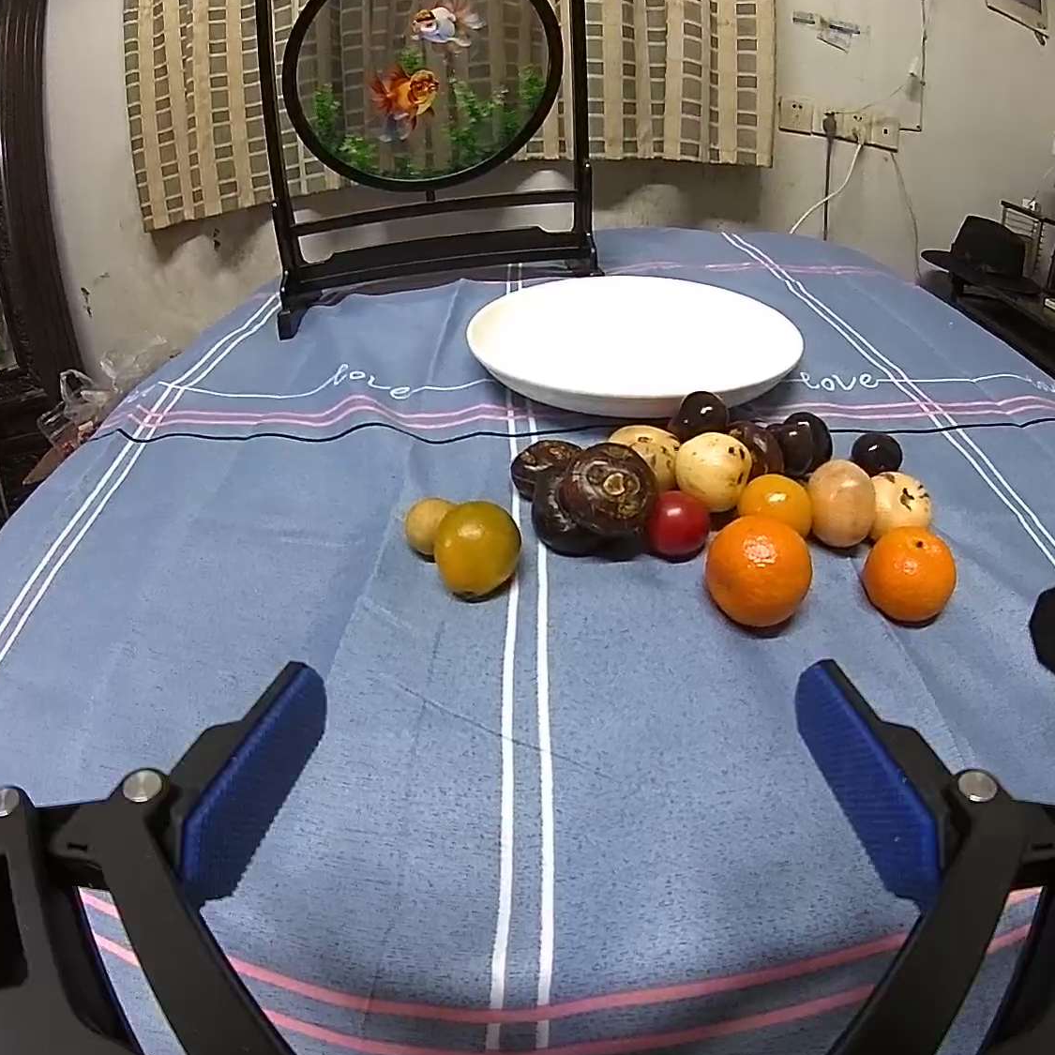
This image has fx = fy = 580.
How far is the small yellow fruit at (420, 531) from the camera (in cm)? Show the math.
Physical size ≈ 2.7 cm
Endpoints: (412, 550), (435, 498)
Size in the image = √((435 − 412)² + (550 − 498)²) = 57 px
Distance = focal length × physical size ÷ size in the image = 580 × 2.7 ÷ 57 = 27.5 cm
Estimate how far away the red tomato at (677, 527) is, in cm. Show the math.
Physical size ≈ 3.1 cm
Endpoints: (667, 559), (688, 495)
Size in the image = √((688 − 667)² + (559 − 495)²) = 67 px
Distance = focal length × physical size ÷ size in the image = 580 × 3.1 ÷ 67 = 26.8 cm
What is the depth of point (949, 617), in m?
0.218
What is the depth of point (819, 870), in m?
0.141
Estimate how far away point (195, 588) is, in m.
0.252
